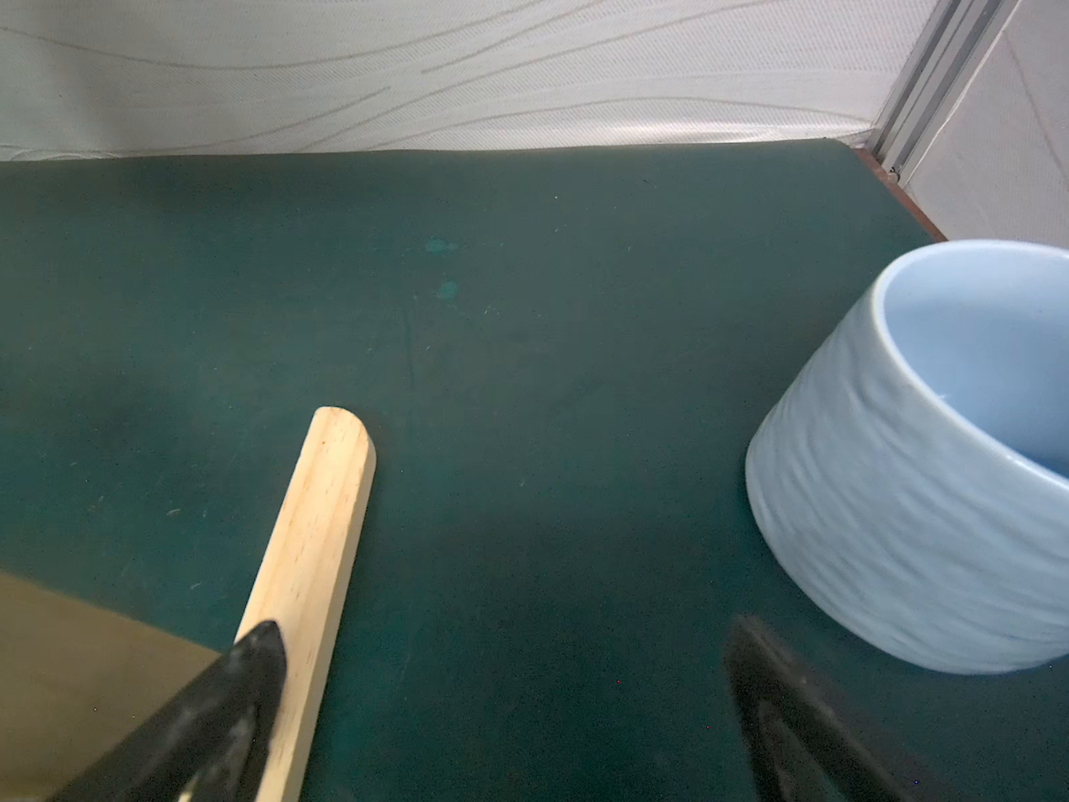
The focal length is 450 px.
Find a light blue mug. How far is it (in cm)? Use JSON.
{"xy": [937, 460], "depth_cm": 11.3}
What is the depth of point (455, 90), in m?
0.378
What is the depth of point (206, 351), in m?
0.260
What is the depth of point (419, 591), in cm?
17.3
